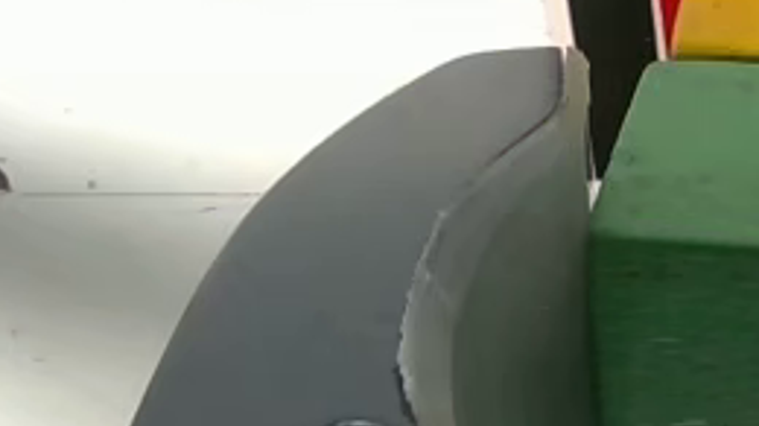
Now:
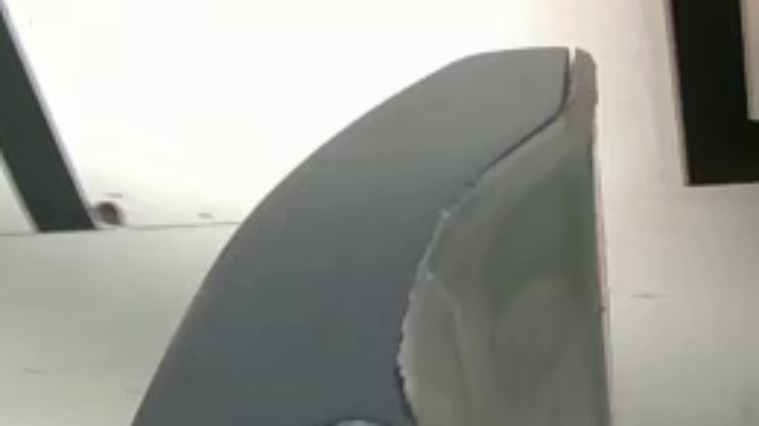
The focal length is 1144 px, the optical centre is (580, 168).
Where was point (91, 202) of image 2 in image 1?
out of view
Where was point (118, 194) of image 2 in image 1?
[2, 158]
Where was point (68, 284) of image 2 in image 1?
out of view
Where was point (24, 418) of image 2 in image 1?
out of view
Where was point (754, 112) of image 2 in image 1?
hidden
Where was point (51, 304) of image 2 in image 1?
out of view
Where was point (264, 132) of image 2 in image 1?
[143, 101]
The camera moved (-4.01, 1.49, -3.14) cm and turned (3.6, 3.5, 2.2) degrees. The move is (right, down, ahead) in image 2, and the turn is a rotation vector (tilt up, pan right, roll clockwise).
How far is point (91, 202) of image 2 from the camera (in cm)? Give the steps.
Match in image 1: out of view, so can't triangulate
Depth ≈ 32.2 cm
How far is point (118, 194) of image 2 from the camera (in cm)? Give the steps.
Match in image 1: (2, 158)
Lens distortion: small
Corrected for the turn = (2, 158) rotated by (-3.6, -3.5, -2.2) degrees = (-89, 255)
Parallax in x = -89 - 118 = -207 px
Pixels from centre = -89 - 580 = -669 px
Depth = (focal length · move right - pixels from centre · move ahead) / parallax = (1144 · (-4.01) - (-669) · (-3.14)) / (-207) = (-4587.44 - 2100.66) / (-207) = -6688.1 / (-207) = 32.3 cm
